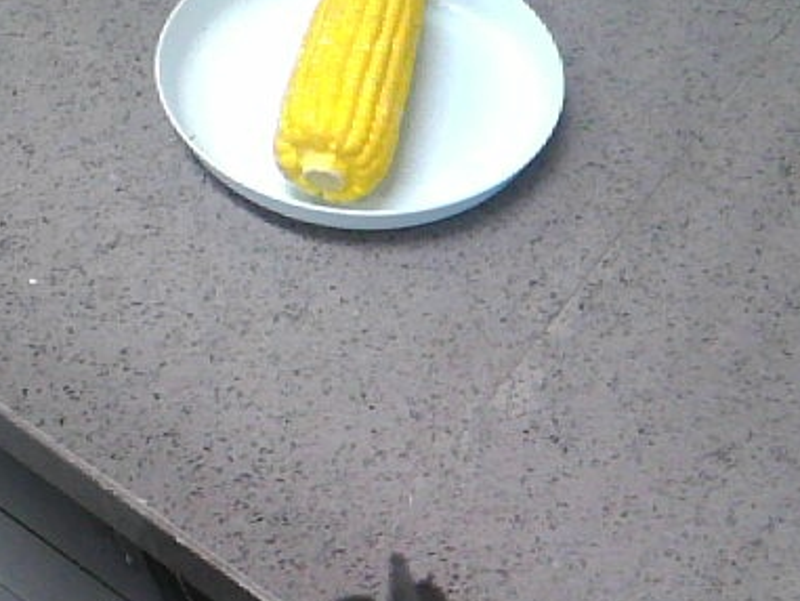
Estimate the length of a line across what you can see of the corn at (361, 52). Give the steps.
Real size ≈ 4.6 cm
Edge pixels: (305, 40), (411, 64)
Size in pixels = √((411 − 305)² + (64 − 40)²) = 109 px
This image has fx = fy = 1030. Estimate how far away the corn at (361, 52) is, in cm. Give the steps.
Distance = focal length × real size / size in pixels = 1030 × 4.6 / 109 = 43.5 cm
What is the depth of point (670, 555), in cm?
36.9
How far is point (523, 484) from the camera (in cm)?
38.0
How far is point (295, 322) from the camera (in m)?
0.413
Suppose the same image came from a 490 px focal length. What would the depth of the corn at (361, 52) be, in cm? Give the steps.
Distance = focal length × real size / size in pixels = 490 × 4.6 / 109 = 20.7 cm
